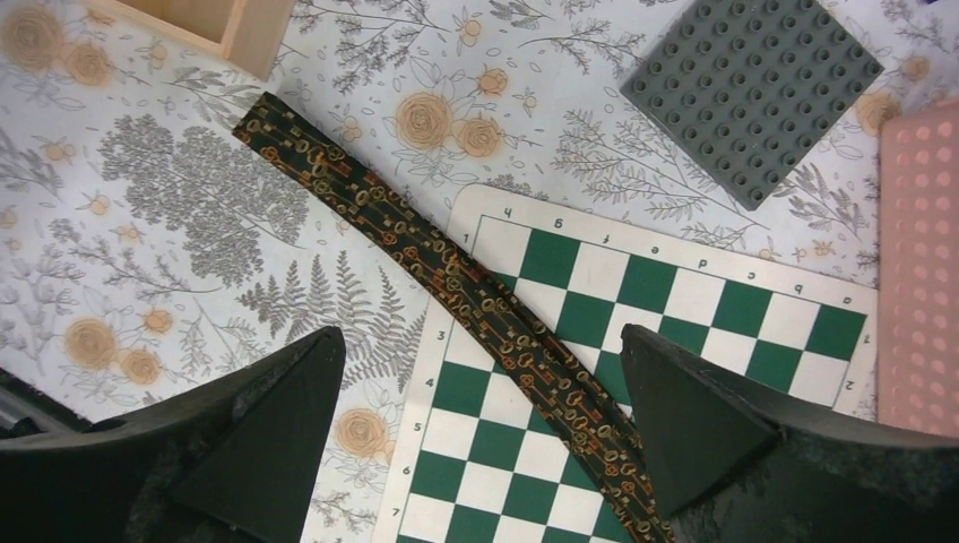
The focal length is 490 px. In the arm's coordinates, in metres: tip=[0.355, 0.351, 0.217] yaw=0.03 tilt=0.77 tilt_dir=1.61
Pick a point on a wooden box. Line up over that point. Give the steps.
Wooden box: at (234, 28)
Going straight down, the gripper lands at: (487, 273)
Offset right in the picture ≈ -0.147 m
Offset up in the picture ≈ 0.150 m
Picture right, in the arm's axes = (cos(yaw), sin(yaw)) = (cos(0.03), sin(0.03)) = (1.000, 0.030)
Picture up, in the arm's axes = (-sin(yaw), cos(yaw)) = (-0.030, 1.000)
Move = offset right × picture right + offset up × picture up = -0.147 × (1.000, 0.030) + 0.150 × (-0.030, 1.000) = (-0.151, 0.146) m
Goal = tip + move = (0.355, 0.351) + (-0.151, 0.146) = (0.204, 0.497) m
Length of the move = √((-0.151)² + 0.146²) = 0.210 m
Lined up already (within 0.02 m)? 0.210 ≥ 0.02, so no
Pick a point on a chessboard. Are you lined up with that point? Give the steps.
Chessboard: at (487, 483)
Going straight down, the gripper lands at: (487, 273)
Offset right in the picture ≈ -0.001 m
Offset up in the picture ≈ -0.166 m
Picture right, in the arm's axes = (cos(yaw), sin(yaw)) = (cos(0.03), sin(0.03)) = (1.000, 0.030)
Picture up, in the arm's axes = (-sin(yaw), cos(yaw)) = (-0.030, 1.000)
Move = offset right × picture right + offset up × picture up = -0.001 × (1.000, 0.030) + (-0.166) × (-0.030, 1.000) = (0.004, -0.166) m
Goal = tip + move = (0.355, 0.351) + (0.004, -0.166) = (0.359, 0.185) m
Length of the move = √(0.004² + (-0.166)²) = 0.166 m
Lined up (within 0.02 m)? 0.166 ≥ 0.02, so no
